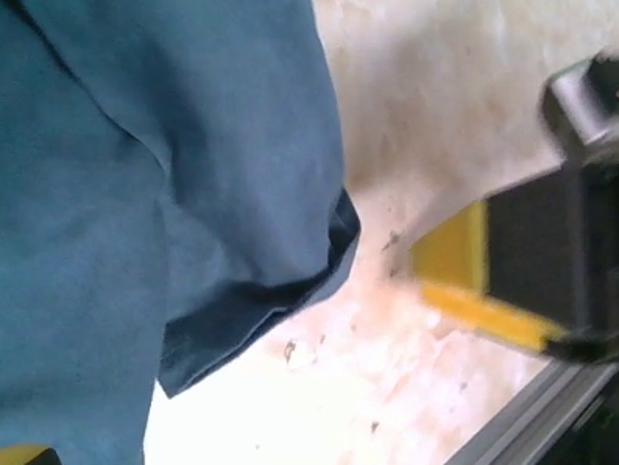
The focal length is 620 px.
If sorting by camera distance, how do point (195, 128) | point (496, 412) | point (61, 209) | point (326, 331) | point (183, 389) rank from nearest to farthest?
1. point (61, 209)
2. point (195, 128)
3. point (183, 389)
4. point (326, 331)
5. point (496, 412)

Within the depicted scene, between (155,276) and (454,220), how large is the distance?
0.341 feet

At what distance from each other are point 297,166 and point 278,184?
13mm

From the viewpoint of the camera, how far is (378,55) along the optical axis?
305 millimetres

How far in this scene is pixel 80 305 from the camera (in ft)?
0.569

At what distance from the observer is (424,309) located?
1.055 ft

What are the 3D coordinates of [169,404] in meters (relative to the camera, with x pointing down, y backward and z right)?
(0.064, -0.229, -0.052)

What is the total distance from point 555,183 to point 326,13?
13.8 cm

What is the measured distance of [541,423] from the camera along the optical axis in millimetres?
387

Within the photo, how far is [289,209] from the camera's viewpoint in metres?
0.221

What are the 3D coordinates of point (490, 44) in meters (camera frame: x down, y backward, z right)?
(-0.114, -0.367, 0.110)

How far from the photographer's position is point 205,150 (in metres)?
0.201

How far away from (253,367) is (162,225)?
0.079 m

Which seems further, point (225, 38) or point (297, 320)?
point (297, 320)

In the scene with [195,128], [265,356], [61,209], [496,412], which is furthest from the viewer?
[496,412]

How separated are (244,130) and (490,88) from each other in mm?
217

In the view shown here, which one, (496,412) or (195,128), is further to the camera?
(496,412)

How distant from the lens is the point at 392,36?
1.023 ft

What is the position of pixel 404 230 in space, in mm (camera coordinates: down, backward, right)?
(-1, -314, 49)

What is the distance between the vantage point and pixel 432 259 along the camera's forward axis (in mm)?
227

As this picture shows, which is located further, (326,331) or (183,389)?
(326,331)

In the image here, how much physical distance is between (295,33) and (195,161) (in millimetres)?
59

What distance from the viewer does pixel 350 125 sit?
29.2cm
